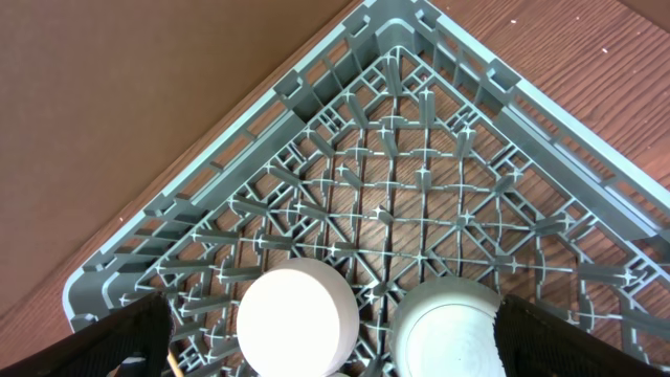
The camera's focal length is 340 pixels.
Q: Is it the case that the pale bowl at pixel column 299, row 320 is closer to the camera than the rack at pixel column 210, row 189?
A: yes
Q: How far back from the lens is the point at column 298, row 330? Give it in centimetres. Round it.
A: I'd estimate 30 centimetres.
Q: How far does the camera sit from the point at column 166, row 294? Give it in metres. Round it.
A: Roughly 0.44 metres from the viewpoint.
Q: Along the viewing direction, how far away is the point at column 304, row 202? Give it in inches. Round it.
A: About 16 inches.
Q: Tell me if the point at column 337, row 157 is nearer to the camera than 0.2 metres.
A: no
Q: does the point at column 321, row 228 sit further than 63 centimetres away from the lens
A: no
